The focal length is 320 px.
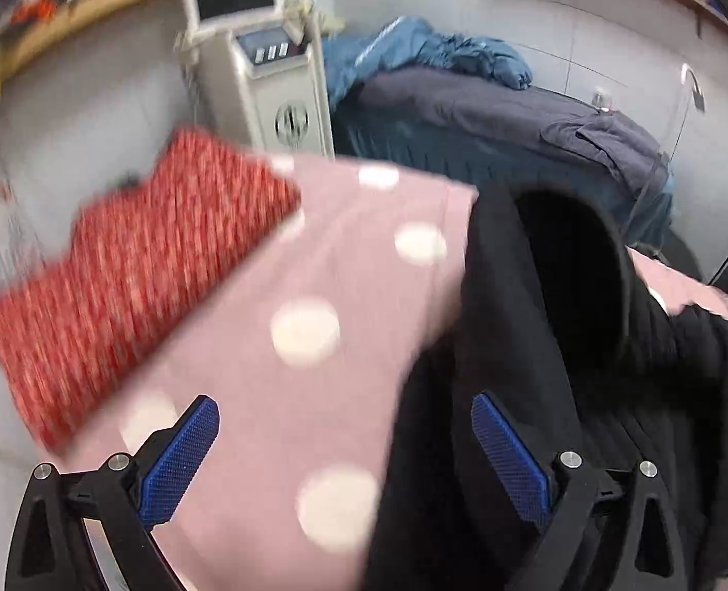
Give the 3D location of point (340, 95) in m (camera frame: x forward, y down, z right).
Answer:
(1.175, -0.870, -0.087)

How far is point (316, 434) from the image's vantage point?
0.26 meters

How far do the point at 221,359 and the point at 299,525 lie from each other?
0.19m

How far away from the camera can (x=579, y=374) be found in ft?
0.86

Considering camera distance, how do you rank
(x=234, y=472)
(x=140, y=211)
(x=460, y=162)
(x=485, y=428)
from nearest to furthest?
(x=485, y=428) < (x=234, y=472) < (x=140, y=211) < (x=460, y=162)

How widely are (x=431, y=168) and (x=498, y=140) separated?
13.16 inches

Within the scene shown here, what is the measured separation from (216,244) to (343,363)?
0.681 ft

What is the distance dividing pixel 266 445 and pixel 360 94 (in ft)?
4.71

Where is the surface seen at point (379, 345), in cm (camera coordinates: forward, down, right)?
(31.2, 4.9, 1.5)

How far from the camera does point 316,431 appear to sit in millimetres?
261

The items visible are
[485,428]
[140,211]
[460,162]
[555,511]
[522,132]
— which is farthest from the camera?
[460,162]

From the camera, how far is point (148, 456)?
0.06 metres

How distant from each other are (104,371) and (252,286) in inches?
8.16

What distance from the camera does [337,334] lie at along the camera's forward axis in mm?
322

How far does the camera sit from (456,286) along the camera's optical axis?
0.35m

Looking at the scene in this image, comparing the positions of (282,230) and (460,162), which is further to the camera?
(460,162)

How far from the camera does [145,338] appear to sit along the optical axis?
28.7 cm

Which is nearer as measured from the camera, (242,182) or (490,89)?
(242,182)

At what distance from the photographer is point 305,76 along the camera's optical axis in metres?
0.93

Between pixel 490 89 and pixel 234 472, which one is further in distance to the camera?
pixel 490 89

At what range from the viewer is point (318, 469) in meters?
0.24

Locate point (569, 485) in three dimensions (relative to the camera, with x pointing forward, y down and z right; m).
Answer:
(0.054, 0.045, 0.051)

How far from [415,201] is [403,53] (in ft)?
4.10
